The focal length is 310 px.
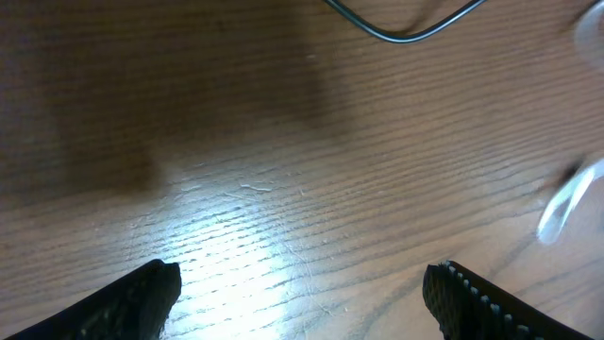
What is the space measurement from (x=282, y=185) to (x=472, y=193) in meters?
0.121

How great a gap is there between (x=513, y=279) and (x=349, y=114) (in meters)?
0.184

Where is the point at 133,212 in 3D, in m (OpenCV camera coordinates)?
(-0.068, 0.017, 0.122)

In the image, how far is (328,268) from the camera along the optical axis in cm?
16.1

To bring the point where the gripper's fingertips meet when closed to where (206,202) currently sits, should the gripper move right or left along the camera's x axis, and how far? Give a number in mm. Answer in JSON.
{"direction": "left", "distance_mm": 41}

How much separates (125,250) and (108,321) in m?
0.065

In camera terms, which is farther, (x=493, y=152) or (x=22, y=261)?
(x=493, y=152)

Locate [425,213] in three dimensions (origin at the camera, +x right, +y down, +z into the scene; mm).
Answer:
(70, 25, 176)

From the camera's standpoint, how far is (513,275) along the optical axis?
0.720 ft

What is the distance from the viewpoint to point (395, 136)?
0.515 feet

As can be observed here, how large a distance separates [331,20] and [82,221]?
13.0 centimetres

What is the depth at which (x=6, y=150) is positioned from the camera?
104 millimetres

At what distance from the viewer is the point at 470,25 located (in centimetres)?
15.7

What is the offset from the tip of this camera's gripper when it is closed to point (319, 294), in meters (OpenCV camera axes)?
(0.009, 0.032, 0.068)

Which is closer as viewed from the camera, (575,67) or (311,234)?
(311,234)

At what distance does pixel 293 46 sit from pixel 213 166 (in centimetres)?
6.0

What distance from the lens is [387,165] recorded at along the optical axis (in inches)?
6.28

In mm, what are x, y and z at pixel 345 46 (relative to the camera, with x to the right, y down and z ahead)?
(19, -55, 137)

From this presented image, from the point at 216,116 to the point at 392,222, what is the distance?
10.8 centimetres

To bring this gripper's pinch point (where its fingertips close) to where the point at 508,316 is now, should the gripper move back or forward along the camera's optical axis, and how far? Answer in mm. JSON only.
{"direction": "back", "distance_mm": 31}

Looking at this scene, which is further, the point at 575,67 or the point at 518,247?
the point at 518,247

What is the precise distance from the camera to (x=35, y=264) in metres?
0.115

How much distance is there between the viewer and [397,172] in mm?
163

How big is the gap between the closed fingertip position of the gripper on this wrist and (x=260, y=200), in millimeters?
52

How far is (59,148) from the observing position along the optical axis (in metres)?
0.109

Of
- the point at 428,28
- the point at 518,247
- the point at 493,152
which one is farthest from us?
the point at 518,247

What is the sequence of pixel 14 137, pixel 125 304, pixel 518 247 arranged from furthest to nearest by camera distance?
1. pixel 518 247
2. pixel 14 137
3. pixel 125 304
